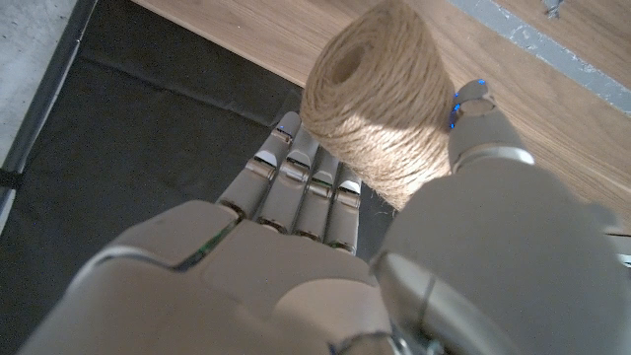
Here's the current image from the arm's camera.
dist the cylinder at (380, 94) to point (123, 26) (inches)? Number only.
21.1
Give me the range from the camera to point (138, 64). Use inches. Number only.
15.5
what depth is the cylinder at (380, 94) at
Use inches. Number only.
3.4
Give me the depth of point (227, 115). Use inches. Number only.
16.3
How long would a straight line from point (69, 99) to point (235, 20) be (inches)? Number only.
12.4
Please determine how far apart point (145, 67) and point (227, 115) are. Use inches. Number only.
6.3
